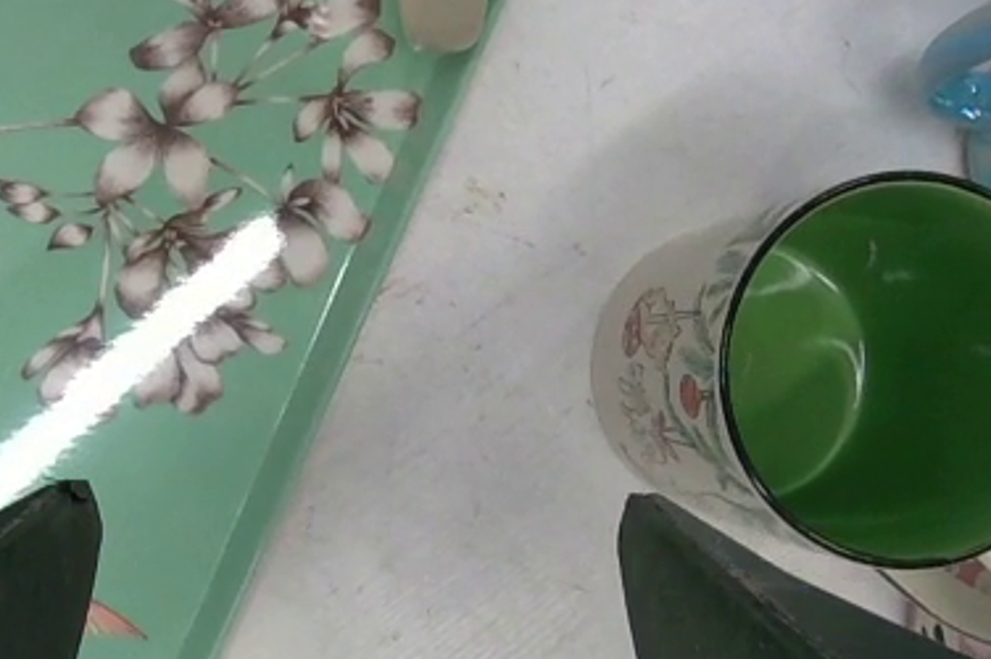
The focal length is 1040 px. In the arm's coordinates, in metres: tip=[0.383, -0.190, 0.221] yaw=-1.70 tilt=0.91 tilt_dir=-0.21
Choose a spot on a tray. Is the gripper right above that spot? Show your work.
Tray: at (25, 67)
Spot straight below the gripper: (315, 457)
Error right in the image ≈ -0.096 m
Error up in the image ≈ 0.127 m
Image right, in the arm's axes = (cos(yaw), sin(yaw)) = (cos(-1.70), sin(-1.70)) = (-0.129, -0.992)
Image up, in the arm's axes = (-sin(yaw), cos(yaw)) = (0.992, -0.129)
Move = error right · image right + error up · image up = -0.096 · (-0.129, -0.992) + 0.127 · (0.992, -0.129) = (0.138, 0.079) m
Target = tip + move = (0.383, -0.190) + (0.138, 0.079) = (0.521, -0.111) m
Distance to move = √(0.138² + 0.079²) = 0.159 m
Lined up (within 0.02 m)? 0.159 ≥ 0.02, so no
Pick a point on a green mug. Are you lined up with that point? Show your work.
Green mug: at (907, 370)
Spot straight below the gripper: (315, 457)
Error right in the image ≈ 0.191 m
Error up in the image ≈ 0.031 m
Image right, in the arm's axes = (cos(yaw), sin(yaw)) = (cos(-1.70), sin(-1.70)) = (-0.129, -0.992)
Image up, in the arm's axes = (-sin(yaw), cos(yaw)) = (0.992, -0.129)
Move = error right · image right + error up · image up = 0.191 · (-0.129, -0.992) + 0.031 · (0.992, -0.129) = (0.006, -0.193) m
Target = tip + move = (0.383, -0.190) + (0.006, -0.193) = (0.389, -0.383) m
Distance to move = √(0.006² + (-0.193)²) = 0.193 m
Lined up (within 0.02 m)? 0.193 ≥ 0.02, so no
